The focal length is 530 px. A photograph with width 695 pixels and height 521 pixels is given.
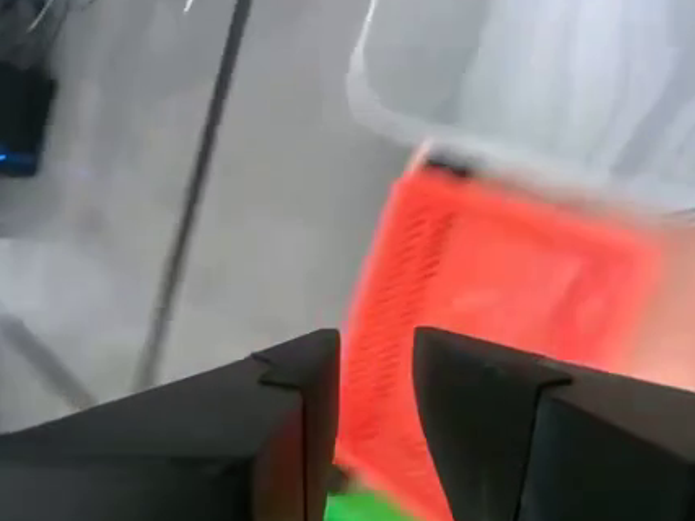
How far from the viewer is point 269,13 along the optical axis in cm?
117.8

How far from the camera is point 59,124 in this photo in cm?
175.4

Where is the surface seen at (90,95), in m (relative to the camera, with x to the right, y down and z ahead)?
(-0.809, -0.519, 1.622)

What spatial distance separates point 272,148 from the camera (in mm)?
1194

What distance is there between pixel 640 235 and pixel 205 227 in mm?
1177

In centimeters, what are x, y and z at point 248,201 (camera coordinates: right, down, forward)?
(-23.5, -13.9, 123.4)

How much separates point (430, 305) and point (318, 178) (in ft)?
2.746

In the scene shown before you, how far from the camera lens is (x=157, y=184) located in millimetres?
1423

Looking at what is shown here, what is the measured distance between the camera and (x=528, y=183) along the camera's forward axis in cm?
29.2

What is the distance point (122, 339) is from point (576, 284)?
4.816 ft

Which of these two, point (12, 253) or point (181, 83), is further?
point (12, 253)

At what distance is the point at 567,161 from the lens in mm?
281

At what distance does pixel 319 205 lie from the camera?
111.1 centimetres

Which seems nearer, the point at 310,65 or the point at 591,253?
the point at 591,253

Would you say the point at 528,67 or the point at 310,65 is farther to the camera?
the point at 310,65

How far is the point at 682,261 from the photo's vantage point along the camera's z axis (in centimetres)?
24.7

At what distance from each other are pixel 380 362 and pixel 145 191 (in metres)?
1.322

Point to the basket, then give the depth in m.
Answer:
(516, 295), 0.286 m
